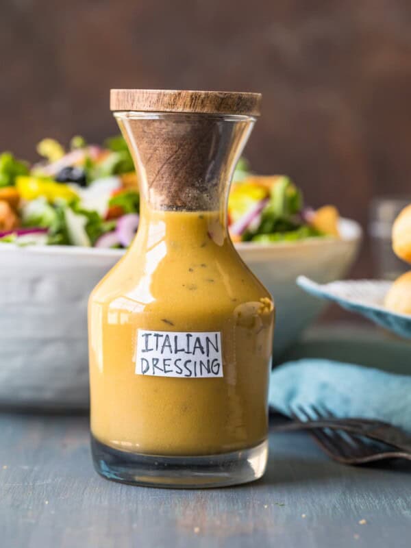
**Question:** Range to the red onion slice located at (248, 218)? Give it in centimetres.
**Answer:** 72.2 centimetres

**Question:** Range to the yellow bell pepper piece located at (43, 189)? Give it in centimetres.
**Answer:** 70.2 centimetres

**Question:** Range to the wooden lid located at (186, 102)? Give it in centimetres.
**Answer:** 52.1 centimetres

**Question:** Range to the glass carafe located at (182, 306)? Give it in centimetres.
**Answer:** 53.1 centimetres

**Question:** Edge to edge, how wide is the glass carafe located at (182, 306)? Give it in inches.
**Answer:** 2.9 inches

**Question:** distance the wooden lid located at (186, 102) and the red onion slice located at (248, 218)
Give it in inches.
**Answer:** 8.1 inches

